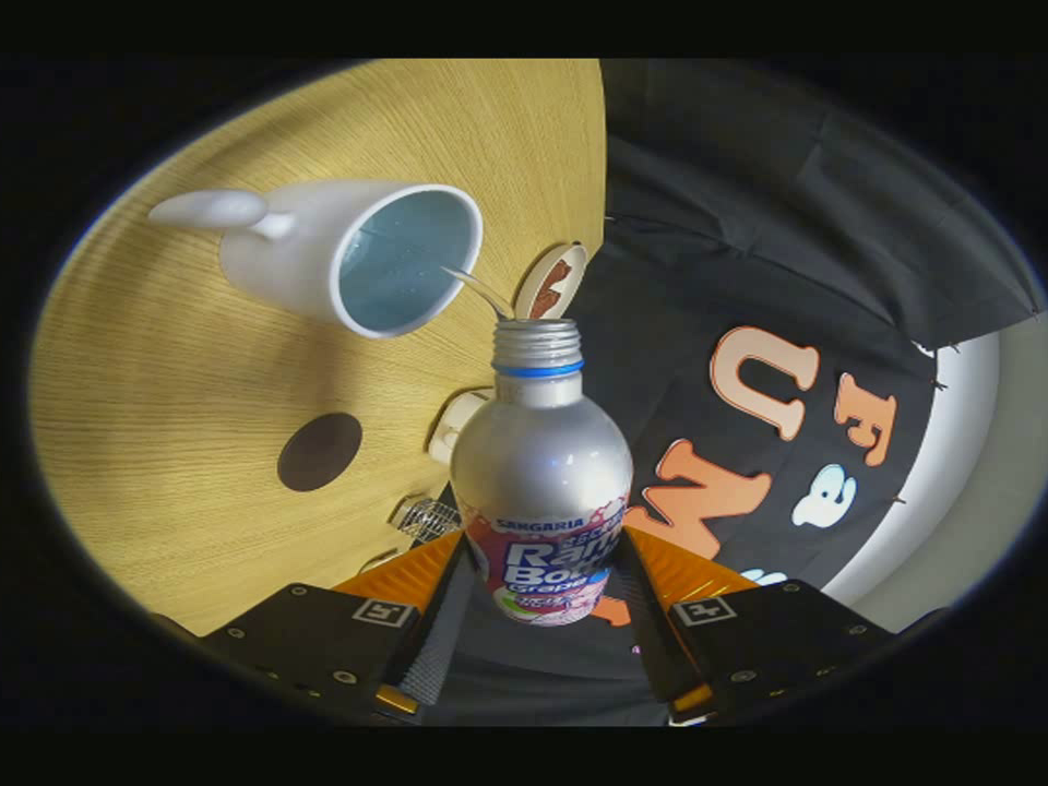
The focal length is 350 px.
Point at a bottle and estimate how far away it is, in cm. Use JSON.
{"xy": [543, 460], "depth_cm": 10.1}
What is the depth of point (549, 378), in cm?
10.3
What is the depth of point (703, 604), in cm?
7.2
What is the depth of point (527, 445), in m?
0.10
